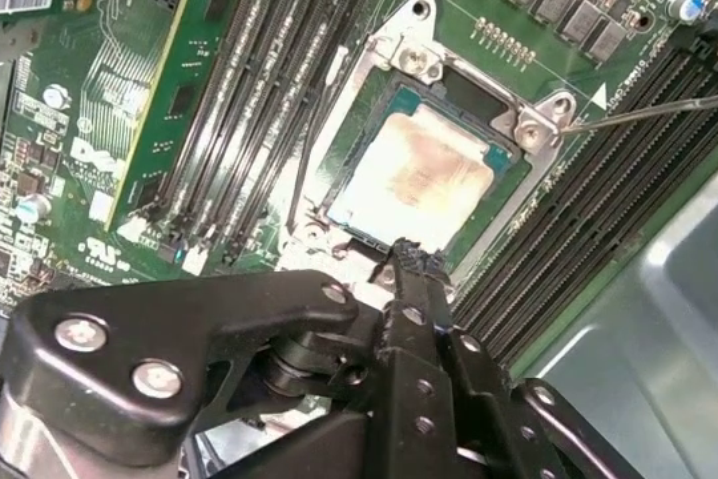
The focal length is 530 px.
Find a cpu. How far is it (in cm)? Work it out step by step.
Location: (414, 166)
Edge pixels: (381, 241), (455, 125)
Span in pixels = sqrt((455 - 381)**2 + (241 - 125)**2) = 138 px
Real span ~ 4.8 cm
Distance = focal length * real span / span in pixels = 530 * 4.8 / 138 = 18.4 cm
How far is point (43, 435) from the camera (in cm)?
6.6
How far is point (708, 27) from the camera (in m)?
0.150
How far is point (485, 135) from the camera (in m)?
0.177
